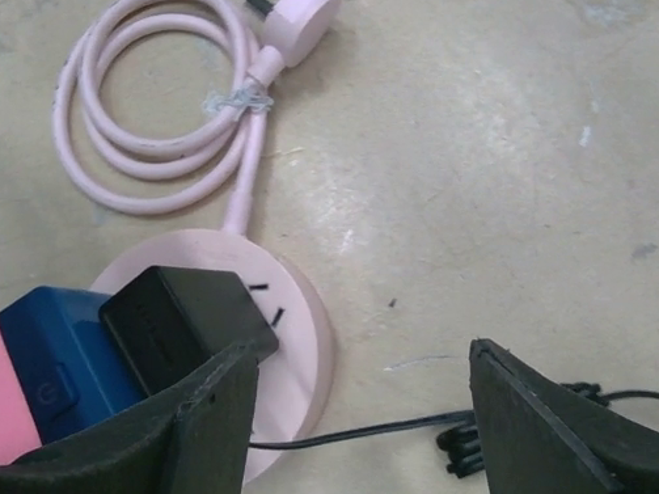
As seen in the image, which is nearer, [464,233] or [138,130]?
[464,233]

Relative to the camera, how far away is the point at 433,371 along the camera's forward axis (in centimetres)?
22.6

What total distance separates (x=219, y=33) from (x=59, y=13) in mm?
89

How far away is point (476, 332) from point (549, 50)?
0.126 m

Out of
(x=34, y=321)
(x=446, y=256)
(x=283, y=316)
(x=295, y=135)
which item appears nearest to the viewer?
(x=34, y=321)

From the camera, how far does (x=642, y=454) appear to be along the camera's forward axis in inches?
2.66

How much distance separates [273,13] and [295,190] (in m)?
0.072

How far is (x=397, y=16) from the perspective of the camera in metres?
0.258

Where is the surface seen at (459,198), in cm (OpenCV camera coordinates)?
(5.5, -2.0, 23.7)

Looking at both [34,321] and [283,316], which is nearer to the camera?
[34,321]

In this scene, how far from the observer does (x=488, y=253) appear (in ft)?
0.756

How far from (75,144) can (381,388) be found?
18.3cm

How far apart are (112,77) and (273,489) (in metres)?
0.203

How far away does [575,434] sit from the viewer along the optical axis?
0.258ft

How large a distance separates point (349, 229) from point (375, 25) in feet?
0.314

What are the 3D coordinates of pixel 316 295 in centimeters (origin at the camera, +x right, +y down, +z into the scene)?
(-0.5, 2.0, 23.8)

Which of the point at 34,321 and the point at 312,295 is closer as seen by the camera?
the point at 34,321

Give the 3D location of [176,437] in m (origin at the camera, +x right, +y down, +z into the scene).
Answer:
(-0.023, 0.028, 0.085)

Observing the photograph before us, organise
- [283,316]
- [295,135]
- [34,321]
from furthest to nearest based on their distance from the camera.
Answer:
[295,135] > [283,316] > [34,321]

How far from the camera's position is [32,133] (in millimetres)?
283

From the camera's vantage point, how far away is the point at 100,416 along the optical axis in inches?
5.62

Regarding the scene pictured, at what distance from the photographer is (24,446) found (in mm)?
112

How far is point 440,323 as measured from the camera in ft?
0.751
